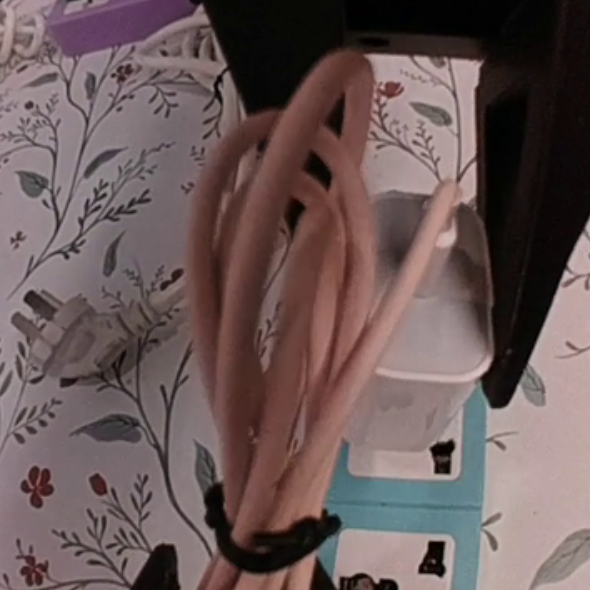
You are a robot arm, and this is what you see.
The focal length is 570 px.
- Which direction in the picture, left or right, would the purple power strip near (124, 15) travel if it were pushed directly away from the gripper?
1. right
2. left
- 2. left
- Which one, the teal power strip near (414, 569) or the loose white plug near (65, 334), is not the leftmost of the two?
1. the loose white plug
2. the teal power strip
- 2. the teal power strip
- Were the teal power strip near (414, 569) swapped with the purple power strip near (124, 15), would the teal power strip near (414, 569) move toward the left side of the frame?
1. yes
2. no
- 1. yes
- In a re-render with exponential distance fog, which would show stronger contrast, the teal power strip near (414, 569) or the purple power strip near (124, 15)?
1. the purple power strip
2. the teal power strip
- 2. the teal power strip
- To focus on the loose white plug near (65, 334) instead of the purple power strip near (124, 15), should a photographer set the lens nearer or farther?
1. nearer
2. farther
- 1. nearer
